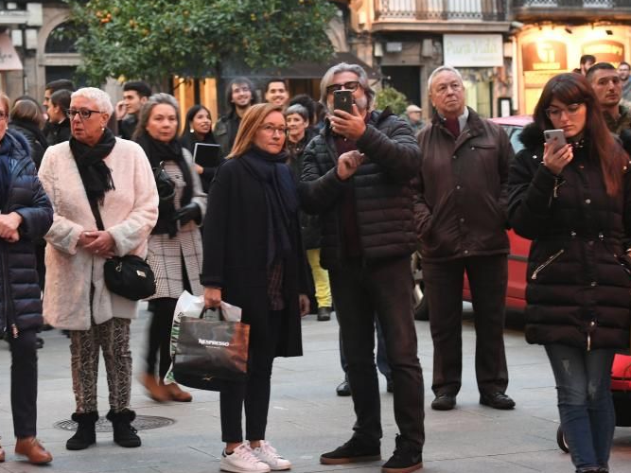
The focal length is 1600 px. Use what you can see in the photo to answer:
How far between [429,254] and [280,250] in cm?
221

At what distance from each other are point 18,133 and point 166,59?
20067 mm

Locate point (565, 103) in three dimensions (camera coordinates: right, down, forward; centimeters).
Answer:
(98, -52, 632)

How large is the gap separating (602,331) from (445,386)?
10.0ft

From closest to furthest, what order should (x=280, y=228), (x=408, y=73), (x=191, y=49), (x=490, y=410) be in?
(x=280, y=228), (x=490, y=410), (x=191, y=49), (x=408, y=73)

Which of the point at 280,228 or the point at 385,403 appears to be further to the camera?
the point at 385,403

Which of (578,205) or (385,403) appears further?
(385,403)

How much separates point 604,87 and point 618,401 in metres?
1.61

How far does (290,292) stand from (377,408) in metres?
0.71

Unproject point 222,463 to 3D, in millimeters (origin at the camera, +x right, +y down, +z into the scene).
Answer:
(-436, 1065, 7501)

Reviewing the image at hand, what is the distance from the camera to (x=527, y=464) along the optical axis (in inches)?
298

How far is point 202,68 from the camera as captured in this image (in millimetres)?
28992

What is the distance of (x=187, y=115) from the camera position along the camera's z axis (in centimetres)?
1148

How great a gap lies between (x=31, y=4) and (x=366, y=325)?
25987 millimetres

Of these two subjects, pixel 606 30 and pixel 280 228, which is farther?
pixel 606 30

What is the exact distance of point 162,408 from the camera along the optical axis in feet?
30.8

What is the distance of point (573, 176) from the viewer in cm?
634

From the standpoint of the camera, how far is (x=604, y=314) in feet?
20.6

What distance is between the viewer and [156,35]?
91.3 feet

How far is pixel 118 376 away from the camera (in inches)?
326

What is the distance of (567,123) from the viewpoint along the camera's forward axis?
249 inches

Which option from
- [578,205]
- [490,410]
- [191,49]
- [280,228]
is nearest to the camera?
[578,205]

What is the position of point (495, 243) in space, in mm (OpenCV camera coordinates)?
(1057, 42, 9425)
